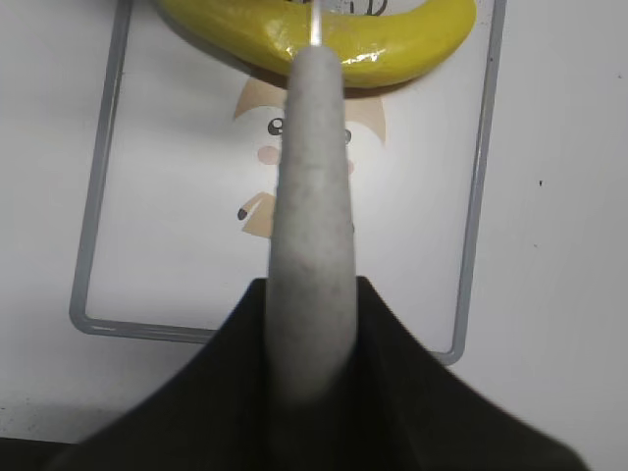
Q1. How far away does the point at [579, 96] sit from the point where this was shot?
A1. 12.0 inches

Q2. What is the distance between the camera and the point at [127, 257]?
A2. 10.4 inches

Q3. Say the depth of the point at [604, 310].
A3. 12.0 inches

